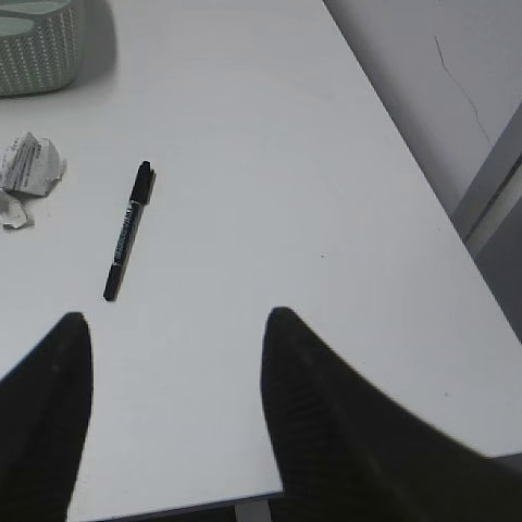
Q: What horizontal-and-vertical displacement aligns the gripper with the basket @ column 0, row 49?
A: Left 149mm / up 31mm.
Q: What's the approach distance from the fingertips to the basket?
A: 402mm.
Q: how far ahead along the gripper direction is the pen
A: 310mm.
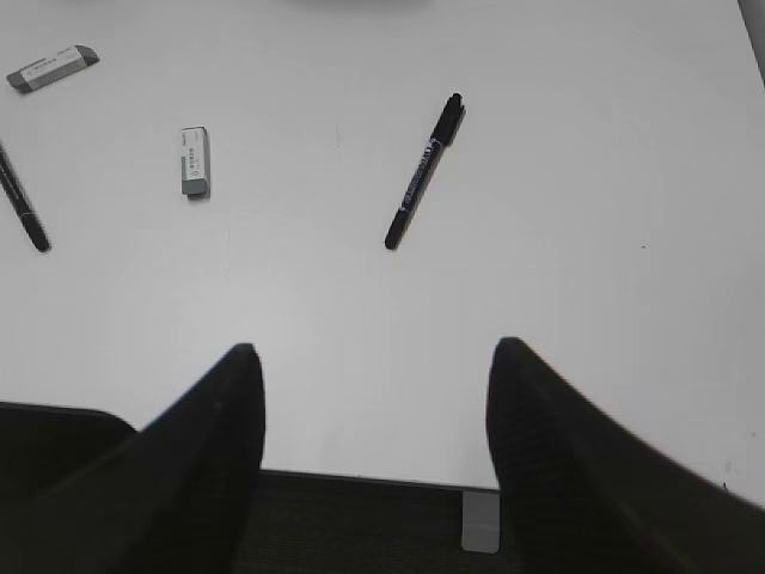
Q: What horizontal-and-vertical displacement aligns the gripper with the eraser @ column 73, row 59?
A: Left 221mm / up 30mm.
Q: What's the approach distance from the fingertips to the eraser @ column 73, row 59?
A: 373mm.
Q: how far ahead along the gripper direction is the pen @ column 445, row 130
A: 313mm.
